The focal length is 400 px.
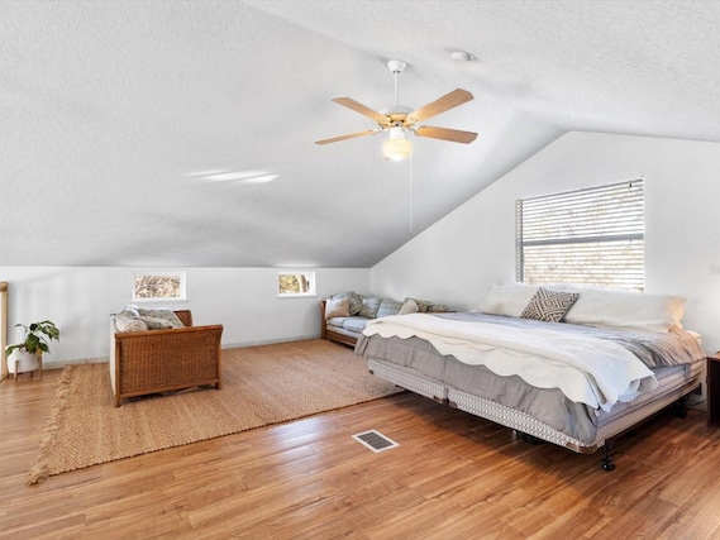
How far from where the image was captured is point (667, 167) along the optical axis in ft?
12.6

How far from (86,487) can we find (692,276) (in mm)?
4940

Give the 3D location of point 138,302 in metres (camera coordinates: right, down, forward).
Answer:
(-3.05, 0.45, 5.45)

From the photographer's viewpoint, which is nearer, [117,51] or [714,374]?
[117,51]

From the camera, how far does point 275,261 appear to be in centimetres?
627

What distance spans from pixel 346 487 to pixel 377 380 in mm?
2078

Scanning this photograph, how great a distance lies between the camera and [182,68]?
9.08 feet

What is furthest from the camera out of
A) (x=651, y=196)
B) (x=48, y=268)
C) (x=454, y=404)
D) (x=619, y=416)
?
(x=48, y=268)

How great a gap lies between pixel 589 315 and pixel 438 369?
5.68 feet

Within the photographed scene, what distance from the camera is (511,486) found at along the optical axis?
2.31m

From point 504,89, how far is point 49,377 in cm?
543

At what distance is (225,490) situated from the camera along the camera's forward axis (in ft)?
7.38

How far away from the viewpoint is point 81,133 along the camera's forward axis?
3113 millimetres

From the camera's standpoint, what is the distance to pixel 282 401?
368 centimetres

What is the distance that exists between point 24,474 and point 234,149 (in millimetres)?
2803

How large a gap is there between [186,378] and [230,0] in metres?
3.20

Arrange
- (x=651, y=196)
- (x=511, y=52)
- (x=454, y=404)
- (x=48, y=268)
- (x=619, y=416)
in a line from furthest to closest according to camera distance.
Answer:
(x=48, y=268) > (x=651, y=196) > (x=454, y=404) > (x=619, y=416) > (x=511, y=52)

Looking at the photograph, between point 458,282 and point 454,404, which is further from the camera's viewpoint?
point 458,282

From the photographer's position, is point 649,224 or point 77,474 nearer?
point 77,474

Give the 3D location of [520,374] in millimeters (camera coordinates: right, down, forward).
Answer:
(1013, 664, 2552)

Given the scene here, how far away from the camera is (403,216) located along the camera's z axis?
5747mm

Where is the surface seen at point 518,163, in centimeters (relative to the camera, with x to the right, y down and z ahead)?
(198, -133, 507)

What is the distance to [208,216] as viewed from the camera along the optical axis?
466 centimetres
